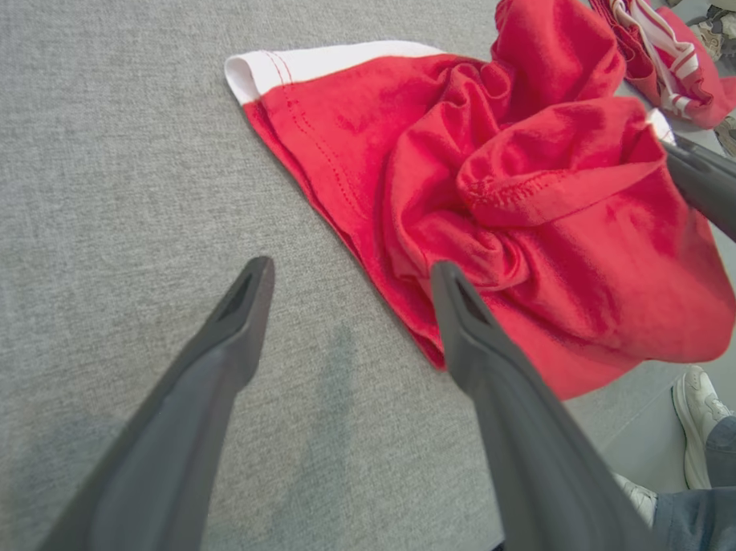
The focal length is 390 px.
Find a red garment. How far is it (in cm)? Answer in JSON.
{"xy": [481, 164], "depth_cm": 14.6}
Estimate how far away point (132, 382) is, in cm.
11.4
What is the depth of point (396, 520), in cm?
14.7
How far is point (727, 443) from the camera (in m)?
0.681
